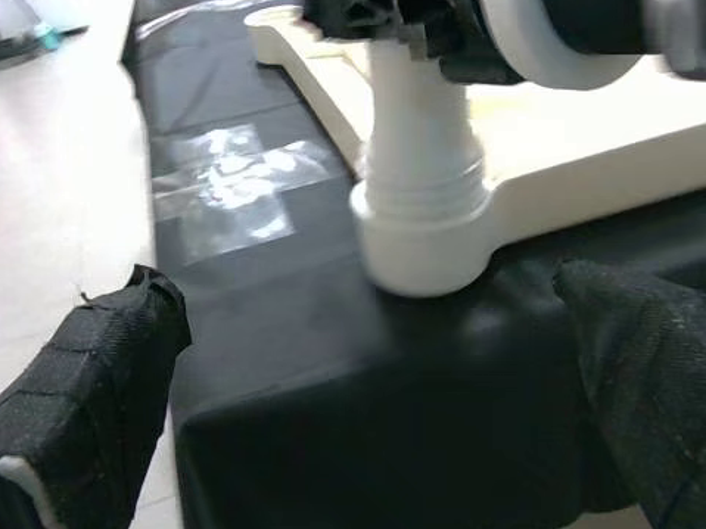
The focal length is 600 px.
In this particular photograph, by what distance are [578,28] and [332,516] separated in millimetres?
204

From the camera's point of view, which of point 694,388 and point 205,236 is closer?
point 694,388

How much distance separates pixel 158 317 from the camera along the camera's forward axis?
0.292 ft

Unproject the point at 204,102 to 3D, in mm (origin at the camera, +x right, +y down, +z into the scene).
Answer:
(-120, -130, 474)

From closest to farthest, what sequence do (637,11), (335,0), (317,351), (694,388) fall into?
(694,388) → (637,11) → (335,0) → (317,351)

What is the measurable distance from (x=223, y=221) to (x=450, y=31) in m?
0.196

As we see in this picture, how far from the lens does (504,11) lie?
0.440ft

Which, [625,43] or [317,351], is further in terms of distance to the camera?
[317,351]

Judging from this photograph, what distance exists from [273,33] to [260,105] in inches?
3.51

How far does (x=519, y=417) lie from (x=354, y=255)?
10.2cm

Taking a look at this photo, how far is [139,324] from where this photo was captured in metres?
0.083

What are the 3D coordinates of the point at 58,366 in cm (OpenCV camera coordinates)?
(-3.6, 1.2, 7.2)

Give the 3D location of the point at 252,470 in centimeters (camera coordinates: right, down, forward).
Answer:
(-3.8, 7.9, 23.2)

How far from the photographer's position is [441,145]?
0.225 meters

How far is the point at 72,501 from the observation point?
6.6 centimetres

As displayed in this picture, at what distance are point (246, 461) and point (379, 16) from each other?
0.165 m

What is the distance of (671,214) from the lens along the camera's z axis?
28.1 cm

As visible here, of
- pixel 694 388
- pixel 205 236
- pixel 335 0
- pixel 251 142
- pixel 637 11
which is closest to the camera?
pixel 694 388

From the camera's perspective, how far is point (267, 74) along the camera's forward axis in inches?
20.04

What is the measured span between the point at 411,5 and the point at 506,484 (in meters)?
0.206

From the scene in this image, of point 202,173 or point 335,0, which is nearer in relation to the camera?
point 335,0

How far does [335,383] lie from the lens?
233 millimetres

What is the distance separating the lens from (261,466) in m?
0.232
